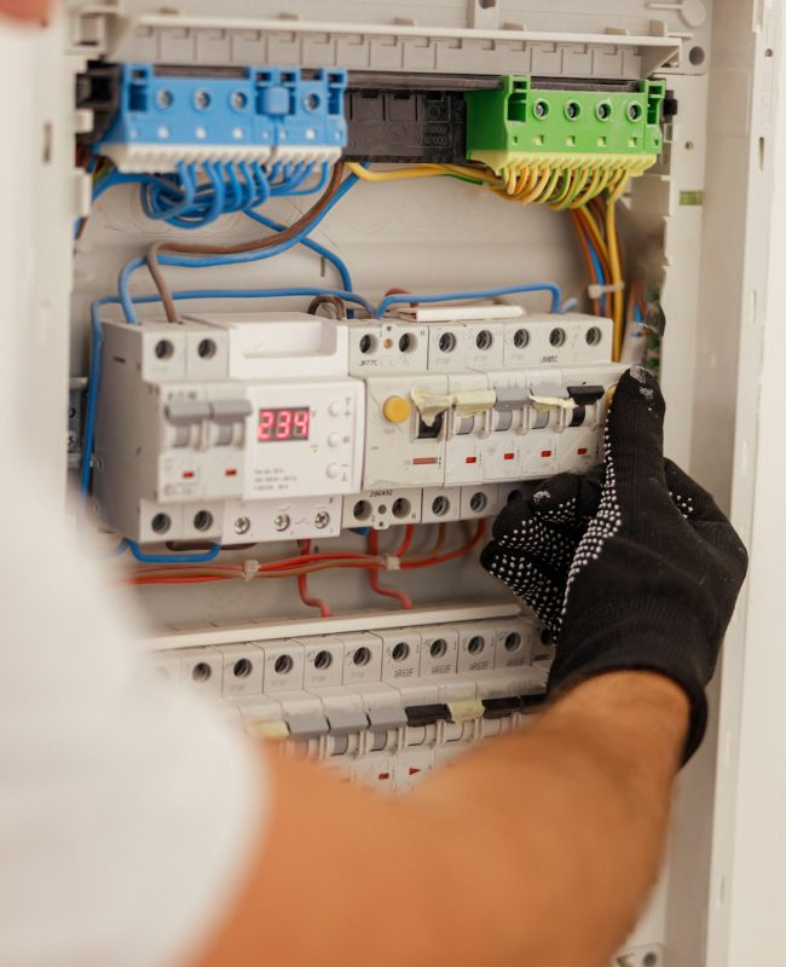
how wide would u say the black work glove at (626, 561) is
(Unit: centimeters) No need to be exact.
11 centimeters

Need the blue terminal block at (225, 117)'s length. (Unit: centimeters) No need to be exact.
10 centimeters

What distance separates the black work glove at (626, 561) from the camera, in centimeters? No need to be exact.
101 centimeters

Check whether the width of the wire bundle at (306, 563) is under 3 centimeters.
yes

